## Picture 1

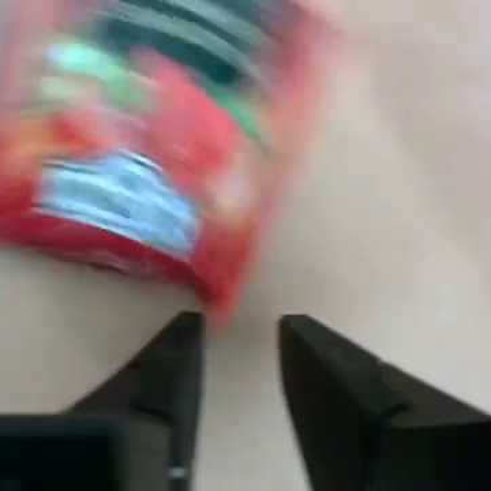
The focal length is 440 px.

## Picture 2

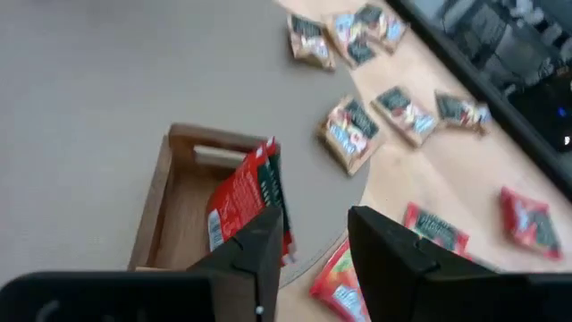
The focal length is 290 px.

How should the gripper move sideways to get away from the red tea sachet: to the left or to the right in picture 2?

Left

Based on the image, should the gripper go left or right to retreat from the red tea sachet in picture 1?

Right

